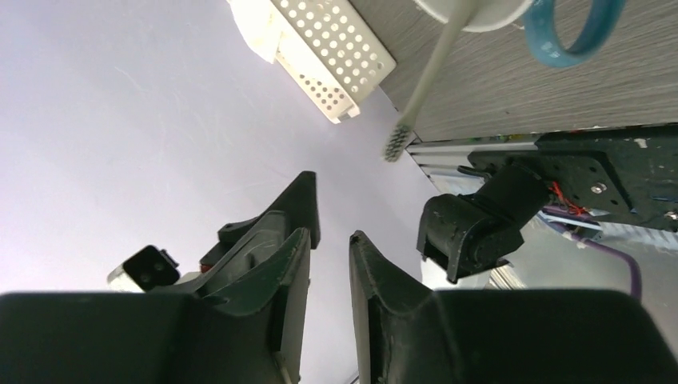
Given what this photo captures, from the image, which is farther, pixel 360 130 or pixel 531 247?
pixel 360 130

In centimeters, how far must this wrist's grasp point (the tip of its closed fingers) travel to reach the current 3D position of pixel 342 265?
56.1

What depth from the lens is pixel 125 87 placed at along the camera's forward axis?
0.580m

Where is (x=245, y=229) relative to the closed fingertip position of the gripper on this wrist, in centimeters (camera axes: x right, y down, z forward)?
(-8.1, 1.3, 17.8)

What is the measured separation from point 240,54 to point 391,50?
296 mm

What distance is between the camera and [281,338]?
0.074 metres

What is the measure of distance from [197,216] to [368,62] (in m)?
0.402

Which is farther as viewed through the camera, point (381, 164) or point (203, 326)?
point (381, 164)

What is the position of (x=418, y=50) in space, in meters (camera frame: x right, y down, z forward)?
(0.098, -0.171, 0.402)

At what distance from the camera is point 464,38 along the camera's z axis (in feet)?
1.069

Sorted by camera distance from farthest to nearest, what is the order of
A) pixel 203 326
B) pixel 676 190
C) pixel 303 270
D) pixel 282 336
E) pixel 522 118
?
pixel 522 118
pixel 676 190
pixel 303 270
pixel 282 336
pixel 203 326

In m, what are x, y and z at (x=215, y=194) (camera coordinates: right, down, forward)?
(-0.218, -0.003, 0.631)

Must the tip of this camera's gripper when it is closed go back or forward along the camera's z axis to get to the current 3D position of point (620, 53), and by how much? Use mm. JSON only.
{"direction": "forward", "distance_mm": 72}

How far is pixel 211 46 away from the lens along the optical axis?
600mm

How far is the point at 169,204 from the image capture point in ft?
2.022

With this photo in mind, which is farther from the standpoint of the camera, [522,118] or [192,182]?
[192,182]

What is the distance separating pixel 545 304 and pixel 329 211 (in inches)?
25.45

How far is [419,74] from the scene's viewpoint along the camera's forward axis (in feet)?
1.442

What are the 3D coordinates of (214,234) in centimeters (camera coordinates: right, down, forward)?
(-22.1, 6.9, 63.6)

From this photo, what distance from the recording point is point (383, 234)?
70.8 centimetres

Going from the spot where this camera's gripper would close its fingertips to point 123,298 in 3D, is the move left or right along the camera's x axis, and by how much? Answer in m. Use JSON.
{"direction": "left", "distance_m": 0.018}

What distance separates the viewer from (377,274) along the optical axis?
0.094 m

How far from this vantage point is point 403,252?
2.368 ft

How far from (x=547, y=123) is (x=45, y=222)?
2.431 feet

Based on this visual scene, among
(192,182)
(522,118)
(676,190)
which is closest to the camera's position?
(676,190)

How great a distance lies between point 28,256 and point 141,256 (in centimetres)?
44.8

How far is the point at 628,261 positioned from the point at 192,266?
630 millimetres
